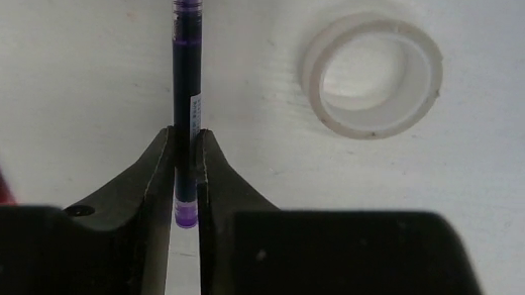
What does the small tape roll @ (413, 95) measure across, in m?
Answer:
0.062 meters
